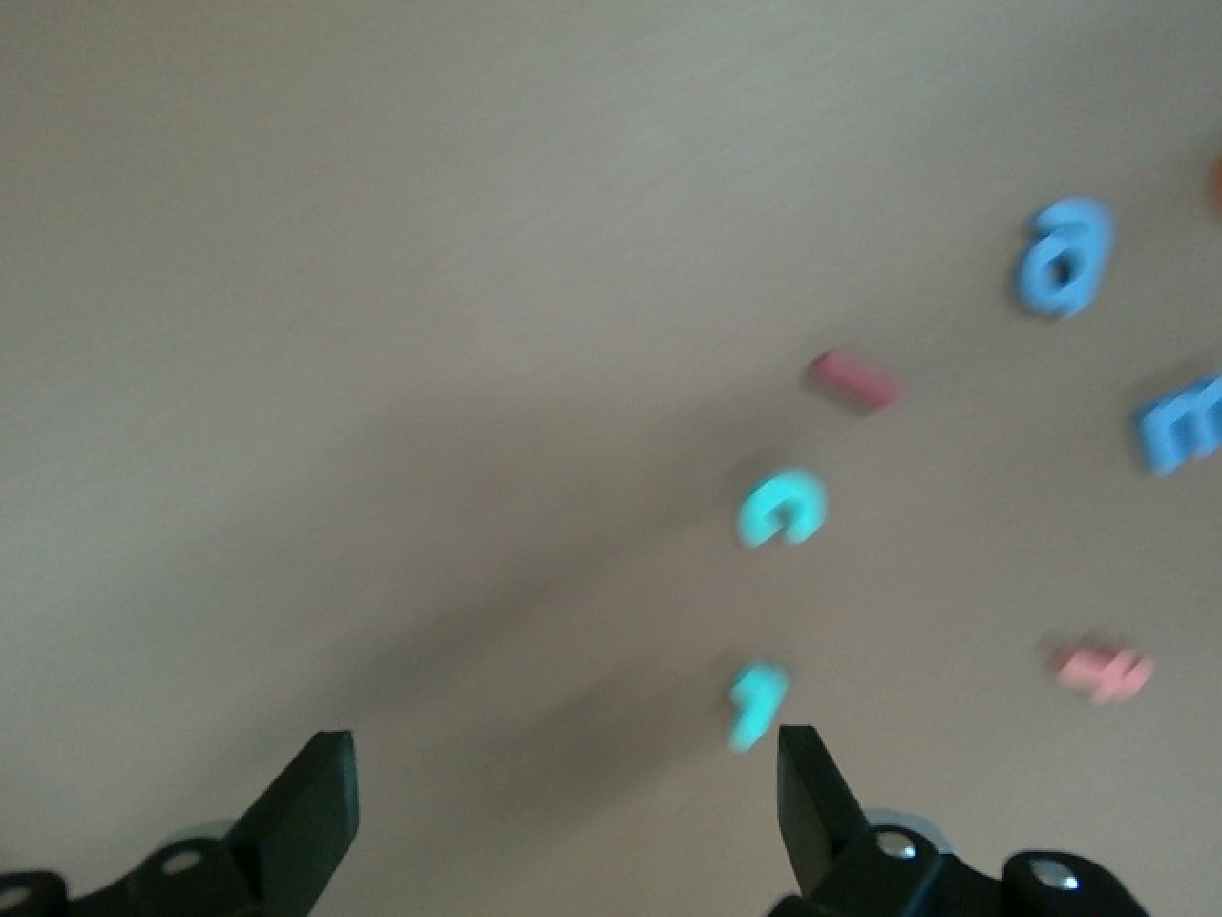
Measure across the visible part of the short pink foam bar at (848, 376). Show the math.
True size ≈ 3.1 cm
Edges: (816, 360), (896, 400)
Size in the image = √((896 - 816)² + (400 - 360)²) = 89 px
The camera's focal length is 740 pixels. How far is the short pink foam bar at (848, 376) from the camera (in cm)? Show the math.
Depth = focal length · true size / size in the image = 740 · 3.1 / 89 = 25.8 cm
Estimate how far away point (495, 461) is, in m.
0.245
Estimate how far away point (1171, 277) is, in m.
0.250
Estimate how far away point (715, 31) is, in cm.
22.3
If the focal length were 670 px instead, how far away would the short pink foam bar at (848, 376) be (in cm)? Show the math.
Depth = focal length · true size / size in the image = 670 · 3.1 / 89 = 23.3 cm
